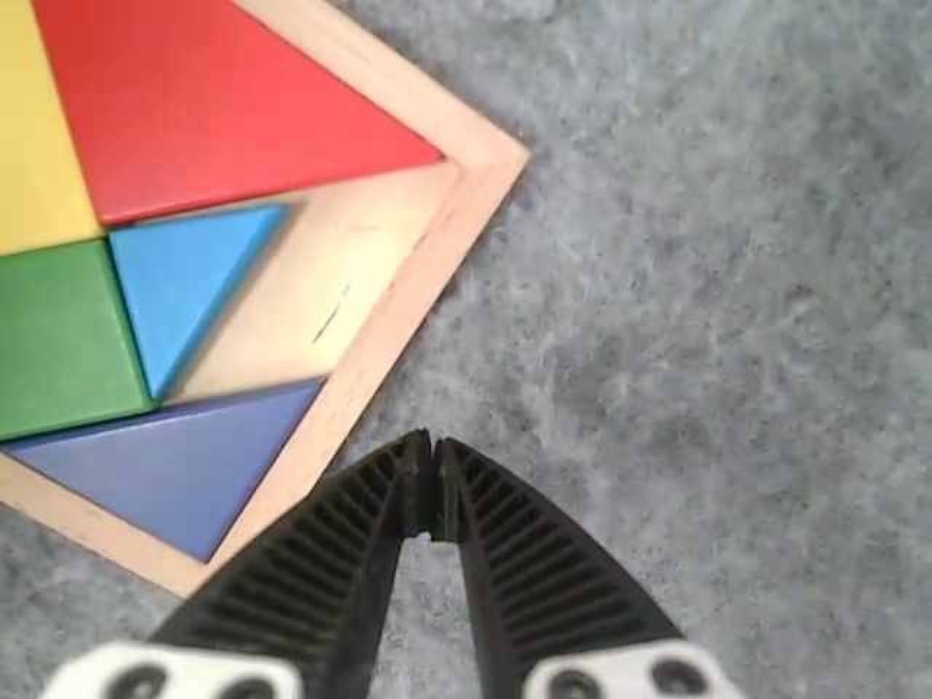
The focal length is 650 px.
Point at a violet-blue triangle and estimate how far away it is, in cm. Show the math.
Position in the image: (175, 466)
Opposite edges: (160, 410), (191, 557)
Apparent size = √((191 − 160)² + (557 − 410)²) = 150 px
True size ≈ 3.3 cm
Distance = focal length × true size / apparent size = 650 × 3.3 / 150 = 14.3 cm
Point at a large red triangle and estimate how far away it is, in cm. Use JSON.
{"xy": [219, 101], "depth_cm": 12.5}
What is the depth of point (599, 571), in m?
0.092
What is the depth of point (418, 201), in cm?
13.7
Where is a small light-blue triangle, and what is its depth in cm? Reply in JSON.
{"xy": [182, 286], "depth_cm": 13.3}
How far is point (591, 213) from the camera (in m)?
0.144
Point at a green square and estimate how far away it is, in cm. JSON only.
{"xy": [57, 335], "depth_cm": 13.3}
